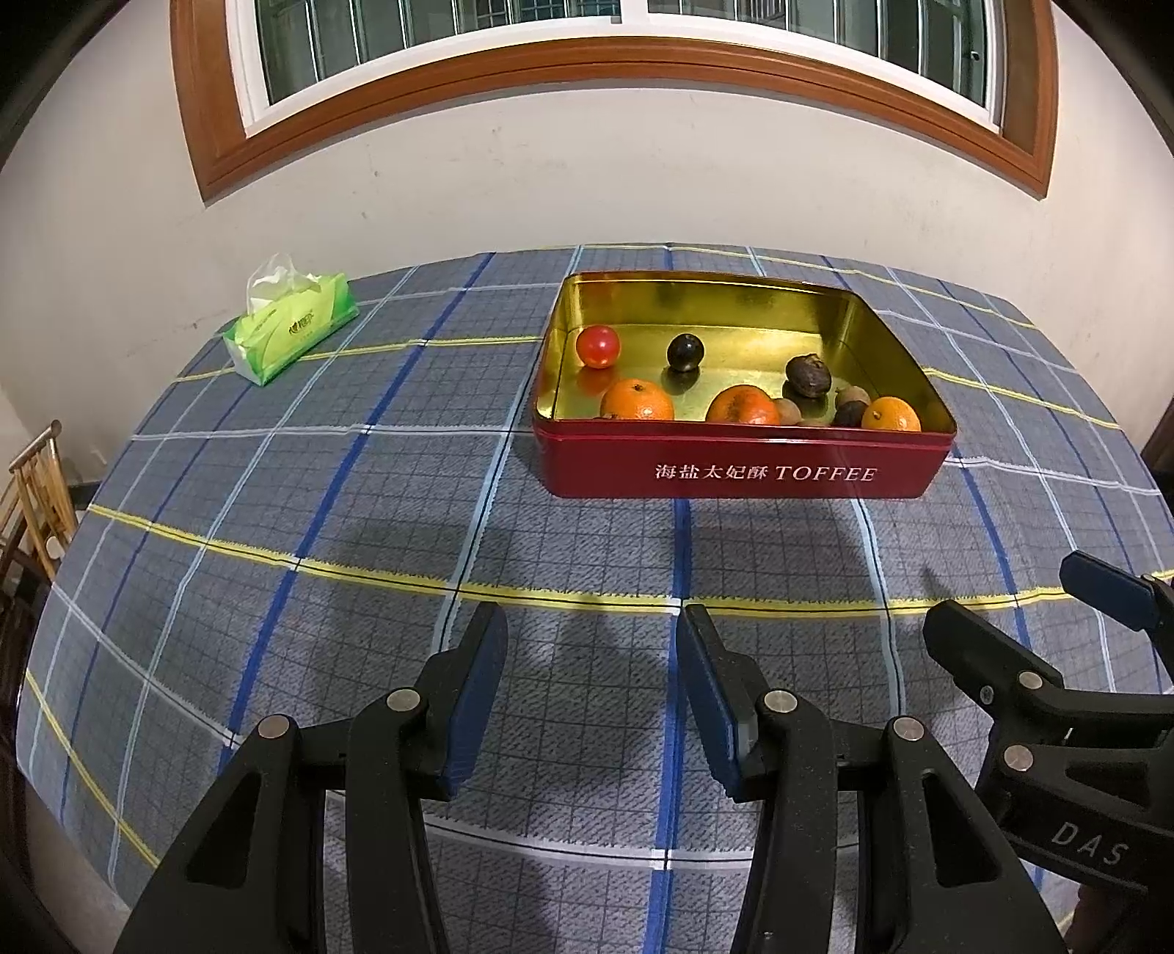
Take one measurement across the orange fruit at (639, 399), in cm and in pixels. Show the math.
Physical size ≈ 3.8 cm
Opposite edges: (602, 398), (671, 400)
Apparent size = √((671 - 602)² + (400 - 398)²) = 69 px
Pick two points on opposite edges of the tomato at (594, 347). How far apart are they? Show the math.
Physical size ≈ 3.1 cm
Opposite edges: (575, 347), (620, 347)
Apparent size = 620 - 575 = 45 px
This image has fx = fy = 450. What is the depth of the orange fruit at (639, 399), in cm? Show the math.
Depth = focal length × physical size / apparent size = 450 × 3.8 / 69 = 24.8 cm
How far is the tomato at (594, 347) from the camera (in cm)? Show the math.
Depth = focal length × physical size / apparent size = 450 × 3.1 / 45 = 31.0 cm
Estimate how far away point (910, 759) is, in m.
0.05
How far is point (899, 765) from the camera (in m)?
0.05
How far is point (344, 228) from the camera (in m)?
0.56
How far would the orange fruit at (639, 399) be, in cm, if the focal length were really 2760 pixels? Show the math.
Depth = focal length × physical size / apparent size = 2760 × 3.8 / 69 = 152.0 cm
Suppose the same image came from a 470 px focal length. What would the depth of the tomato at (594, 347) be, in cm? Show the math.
Depth = focal length × physical size / apparent size = 470 × 3.1 / 45 = 32.4 cm
